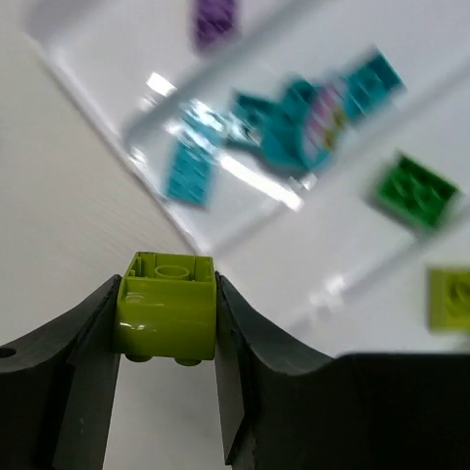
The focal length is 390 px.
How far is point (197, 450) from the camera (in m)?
0.300
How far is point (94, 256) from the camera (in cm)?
30.1
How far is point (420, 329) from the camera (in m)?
0.276
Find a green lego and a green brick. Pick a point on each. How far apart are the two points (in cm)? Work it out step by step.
Green lego: pixel (166, 296), depth ~ 12.2 cm
Green brick: pixel (412, 193), depth ~ 25.1 cm
Difference across the image ~ 16.4 cm
Depth difference = 25.1 - 12.2 = 12.9 cm
Distance = sqrt(difference across the image**2 + depth difference**2) = sqrt(16.4**2 + 12.9**2) = 20.9 cm
